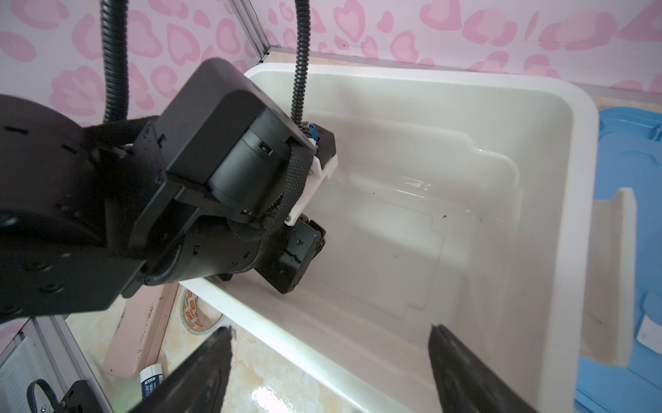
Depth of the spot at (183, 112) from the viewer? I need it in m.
0.108m
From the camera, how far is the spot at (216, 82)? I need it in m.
0.101m
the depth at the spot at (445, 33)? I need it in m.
0.400m
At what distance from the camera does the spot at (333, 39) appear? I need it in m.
0.526m
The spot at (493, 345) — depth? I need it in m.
0.160m
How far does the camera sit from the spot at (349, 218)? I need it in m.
0.354m
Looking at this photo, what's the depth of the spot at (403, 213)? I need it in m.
0.333m
